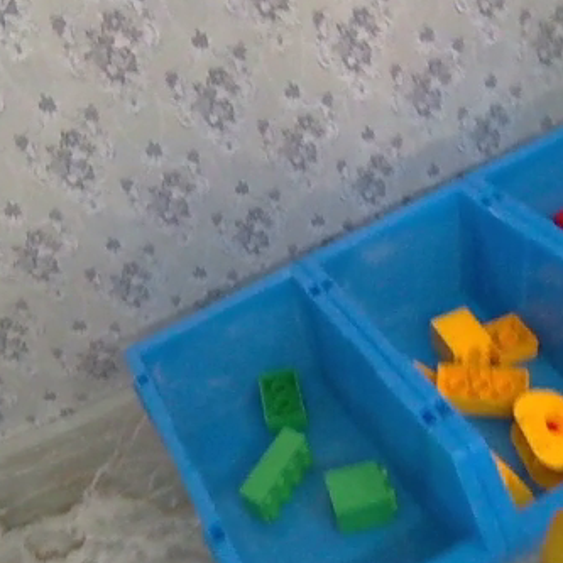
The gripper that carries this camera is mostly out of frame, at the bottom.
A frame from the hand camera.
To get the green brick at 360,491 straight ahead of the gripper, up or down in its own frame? down
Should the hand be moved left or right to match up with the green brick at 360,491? right
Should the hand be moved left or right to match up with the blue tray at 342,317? right
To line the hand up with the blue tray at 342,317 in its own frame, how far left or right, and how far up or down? right: 92 millimeters, then down: 139 millimeters
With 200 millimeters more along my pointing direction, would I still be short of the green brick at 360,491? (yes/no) yes
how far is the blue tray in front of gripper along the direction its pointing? ~348 millimeters
